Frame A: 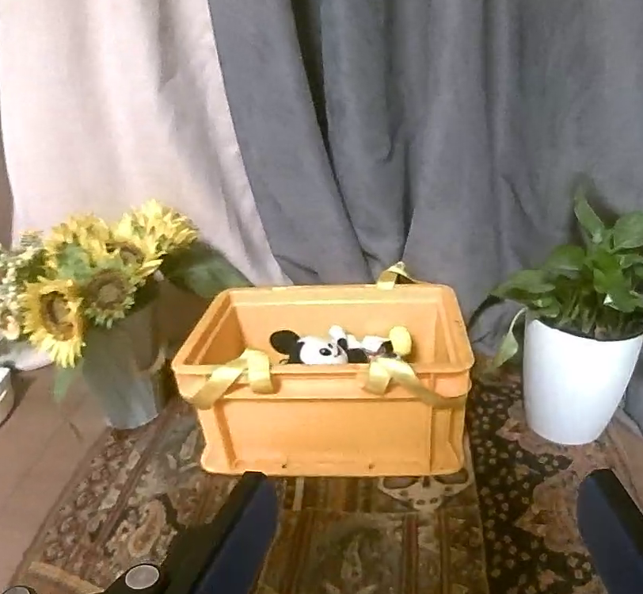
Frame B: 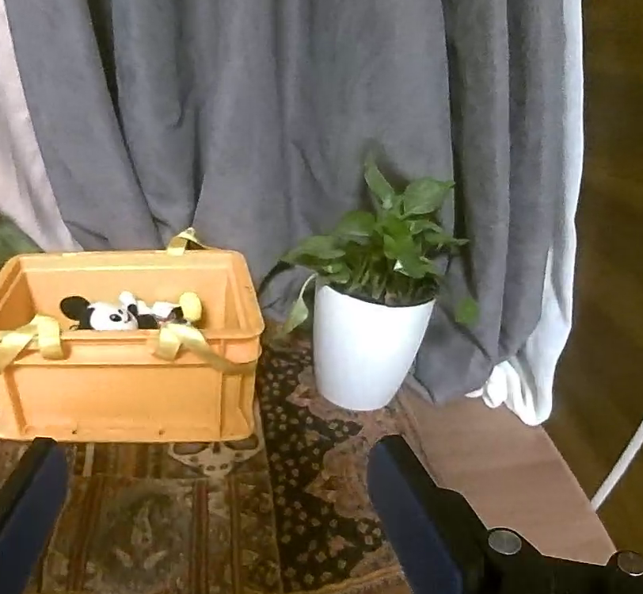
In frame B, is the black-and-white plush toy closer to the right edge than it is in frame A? no
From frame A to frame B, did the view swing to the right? yes
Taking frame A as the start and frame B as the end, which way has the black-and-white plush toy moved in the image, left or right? left
